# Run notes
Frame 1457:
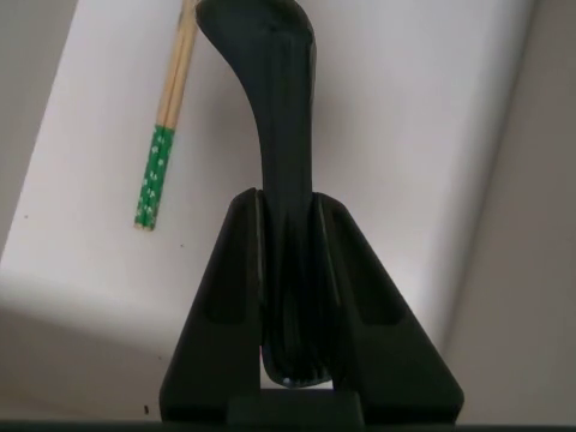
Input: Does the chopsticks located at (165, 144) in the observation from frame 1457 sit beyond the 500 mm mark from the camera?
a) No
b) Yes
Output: a
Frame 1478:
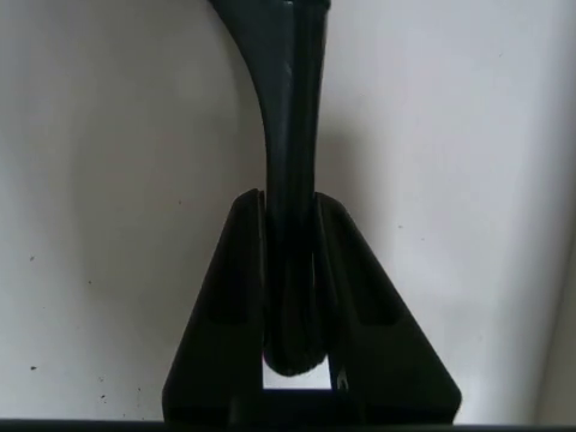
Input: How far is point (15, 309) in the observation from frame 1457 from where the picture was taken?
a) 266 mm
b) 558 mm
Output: a
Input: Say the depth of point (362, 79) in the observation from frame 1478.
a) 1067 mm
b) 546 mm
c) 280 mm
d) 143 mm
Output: d
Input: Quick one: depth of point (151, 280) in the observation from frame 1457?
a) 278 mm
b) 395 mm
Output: a
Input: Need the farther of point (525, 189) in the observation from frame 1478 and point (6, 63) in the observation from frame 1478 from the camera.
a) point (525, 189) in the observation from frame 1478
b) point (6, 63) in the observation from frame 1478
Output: a
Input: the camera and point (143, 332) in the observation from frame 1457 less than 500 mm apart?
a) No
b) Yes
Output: b
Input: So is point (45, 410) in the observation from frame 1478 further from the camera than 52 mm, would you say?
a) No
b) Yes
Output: b
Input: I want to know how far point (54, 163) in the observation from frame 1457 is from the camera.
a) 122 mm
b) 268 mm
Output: b
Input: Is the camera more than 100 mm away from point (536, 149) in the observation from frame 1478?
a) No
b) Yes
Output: b
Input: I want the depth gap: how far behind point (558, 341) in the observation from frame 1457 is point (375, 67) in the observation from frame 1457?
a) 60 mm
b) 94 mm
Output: b
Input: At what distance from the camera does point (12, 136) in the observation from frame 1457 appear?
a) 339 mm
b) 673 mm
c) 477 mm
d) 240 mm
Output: d
